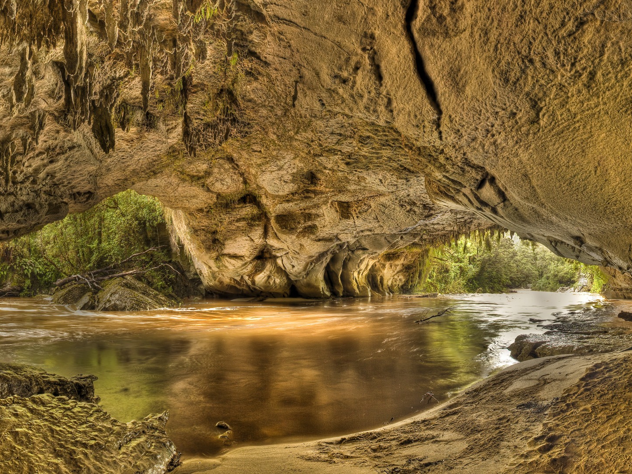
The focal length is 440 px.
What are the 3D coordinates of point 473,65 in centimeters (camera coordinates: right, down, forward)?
(128, -140, 366)

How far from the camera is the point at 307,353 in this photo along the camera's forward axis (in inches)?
234

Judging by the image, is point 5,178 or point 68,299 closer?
point 5,178

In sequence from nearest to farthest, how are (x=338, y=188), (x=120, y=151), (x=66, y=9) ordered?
(x=66, y=9), (x=120, y=151), (x=338, y=188)

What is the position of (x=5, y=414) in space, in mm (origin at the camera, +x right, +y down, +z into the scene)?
(-1769, 1015, 2366)

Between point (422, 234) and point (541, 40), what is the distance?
365 inches

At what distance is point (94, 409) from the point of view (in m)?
2.90

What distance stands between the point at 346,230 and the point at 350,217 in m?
1.01

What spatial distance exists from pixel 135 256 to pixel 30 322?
22.1 ft

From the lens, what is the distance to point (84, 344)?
6375 mm

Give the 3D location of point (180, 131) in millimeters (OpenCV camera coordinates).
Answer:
(-2015, -1560, 6322)

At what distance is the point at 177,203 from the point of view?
10.1 meters

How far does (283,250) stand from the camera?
13.0m

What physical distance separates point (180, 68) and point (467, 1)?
8.58 feet

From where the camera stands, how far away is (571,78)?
11.3 feet

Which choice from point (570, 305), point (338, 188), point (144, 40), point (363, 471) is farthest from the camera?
point (570, 305)

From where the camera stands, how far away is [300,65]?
15.0ft

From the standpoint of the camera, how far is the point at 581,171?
3945 mm

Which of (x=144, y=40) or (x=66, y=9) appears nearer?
(x=66, y=9)

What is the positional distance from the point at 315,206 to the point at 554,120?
6.63 m

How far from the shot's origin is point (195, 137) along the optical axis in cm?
631

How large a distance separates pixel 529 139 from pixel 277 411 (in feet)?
10.8

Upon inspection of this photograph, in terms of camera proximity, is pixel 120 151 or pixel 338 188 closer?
pixel 120 151
